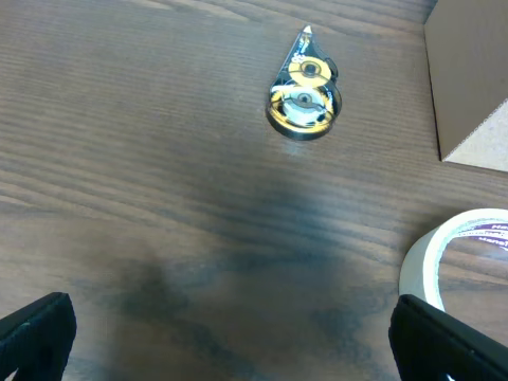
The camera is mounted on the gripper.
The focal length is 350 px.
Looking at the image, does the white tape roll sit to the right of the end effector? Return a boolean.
True
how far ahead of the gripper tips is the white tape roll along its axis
The axial distance from the jaws to the white tape roll is 0.078 m.
